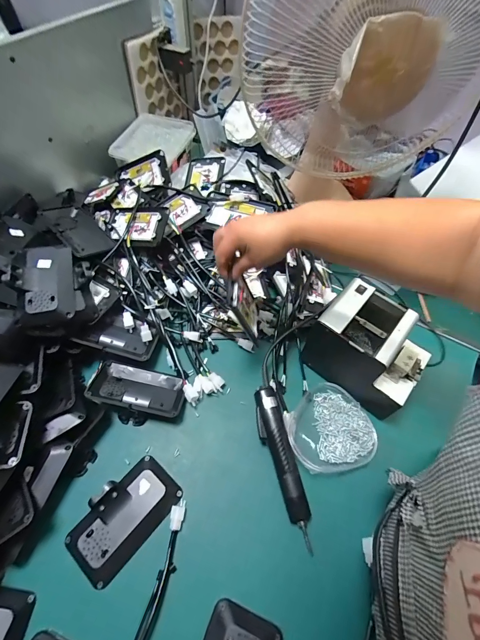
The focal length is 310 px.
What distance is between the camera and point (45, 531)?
448 mm

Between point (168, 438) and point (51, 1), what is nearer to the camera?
point (168, 438)

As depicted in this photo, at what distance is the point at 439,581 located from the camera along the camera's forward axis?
24.6 cm

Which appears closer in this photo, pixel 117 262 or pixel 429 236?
pixel 429 236

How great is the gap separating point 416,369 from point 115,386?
1.694 ft

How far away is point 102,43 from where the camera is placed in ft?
2.860

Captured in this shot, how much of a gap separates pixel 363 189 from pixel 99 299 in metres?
0.747

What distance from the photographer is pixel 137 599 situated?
45.3 centimetres

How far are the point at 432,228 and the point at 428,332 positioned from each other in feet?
1.385

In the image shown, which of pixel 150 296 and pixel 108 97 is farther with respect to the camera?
pixel 108 97

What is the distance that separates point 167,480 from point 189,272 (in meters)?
0.387

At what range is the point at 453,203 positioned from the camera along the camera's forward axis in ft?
1.106

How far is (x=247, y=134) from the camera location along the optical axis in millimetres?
802

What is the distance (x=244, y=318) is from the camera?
49.1 centimetres

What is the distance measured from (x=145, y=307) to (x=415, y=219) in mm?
462

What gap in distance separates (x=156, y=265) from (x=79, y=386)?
0.280 meters

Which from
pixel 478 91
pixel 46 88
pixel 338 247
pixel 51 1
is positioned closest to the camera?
pixel 338 247

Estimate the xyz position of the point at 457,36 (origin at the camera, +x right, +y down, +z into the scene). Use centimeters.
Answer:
(29.8, -38.9, 43.0)

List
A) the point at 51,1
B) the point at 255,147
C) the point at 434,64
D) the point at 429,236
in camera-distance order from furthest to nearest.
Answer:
1. the point at 51,1
2. the point at 255,147
3. the point at 434,64
4. the point at 429,236

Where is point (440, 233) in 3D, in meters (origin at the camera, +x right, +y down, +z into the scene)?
(0.211, -0.091, 0.330)

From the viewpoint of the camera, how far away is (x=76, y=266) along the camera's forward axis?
567mm

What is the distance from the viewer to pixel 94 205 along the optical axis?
2.452 ft

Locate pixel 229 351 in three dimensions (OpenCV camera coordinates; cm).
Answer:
(-2.0, 6.2, 62.8)
